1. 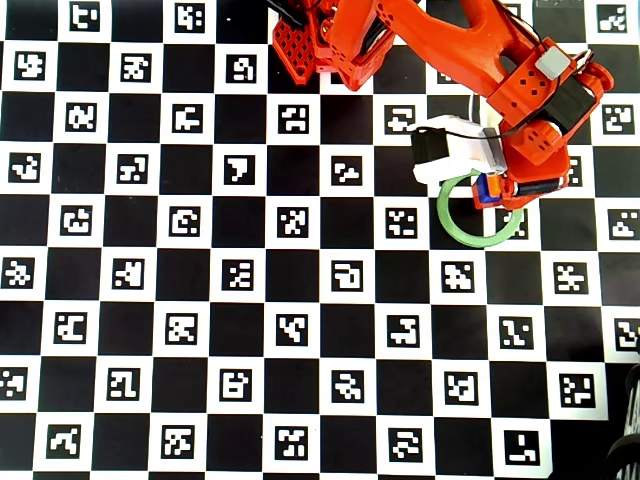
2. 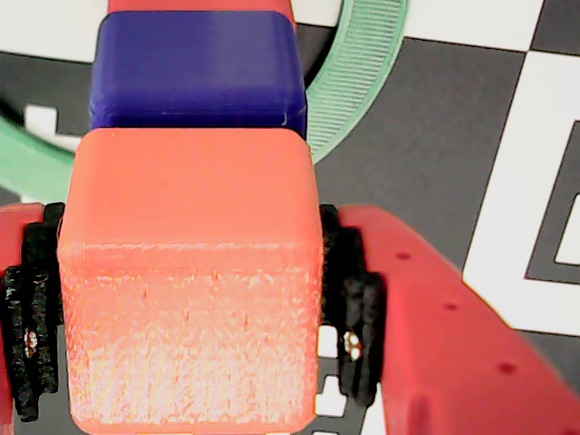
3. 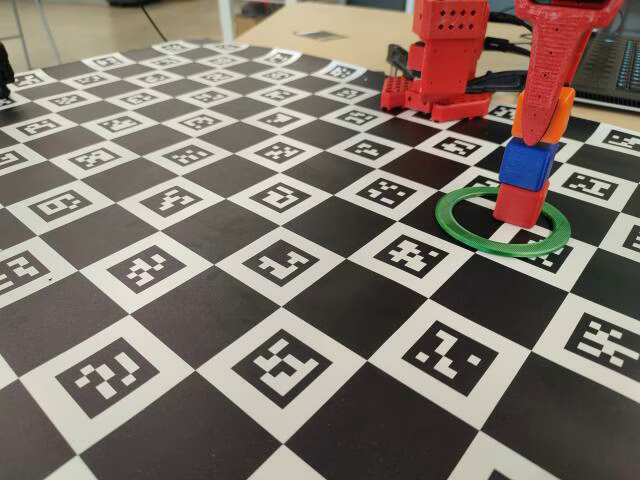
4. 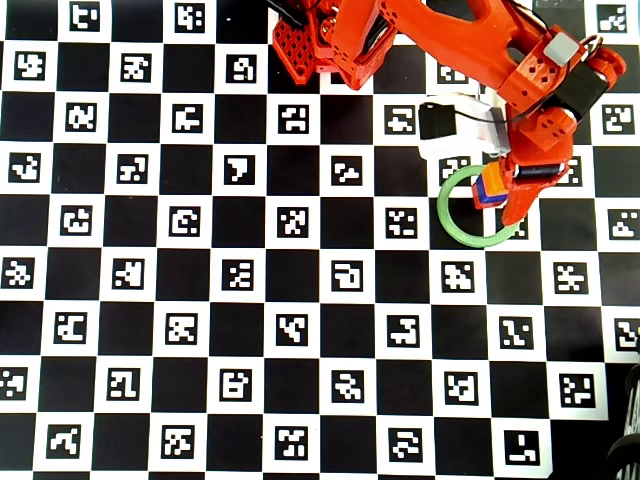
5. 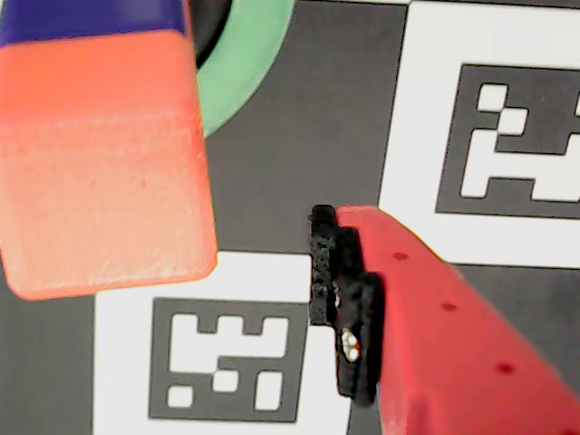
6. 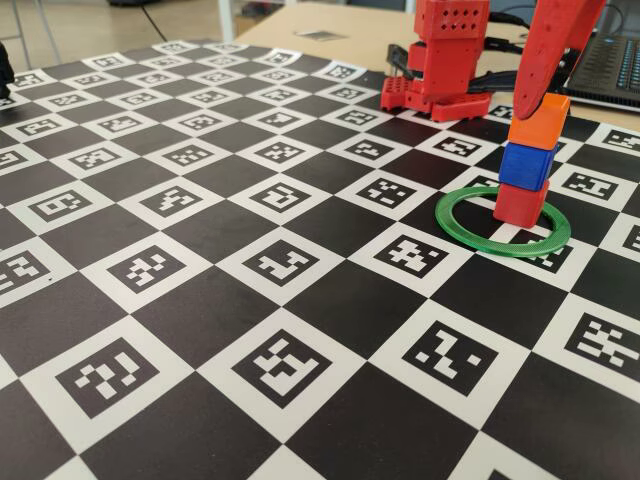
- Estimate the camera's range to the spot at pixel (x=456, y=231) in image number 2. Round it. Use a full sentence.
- In camera coordinates, the spot at pixel (x=456, y=231) in image number 2 has a depth of 7 inches.
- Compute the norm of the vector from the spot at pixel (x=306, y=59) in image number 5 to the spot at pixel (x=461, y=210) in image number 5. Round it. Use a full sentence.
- Measured point to point, the spot at pixel (x=306, y=59) in image number 5 and the spot at pixel (x=461, y=210) in image number 5 are 2 inches apart.
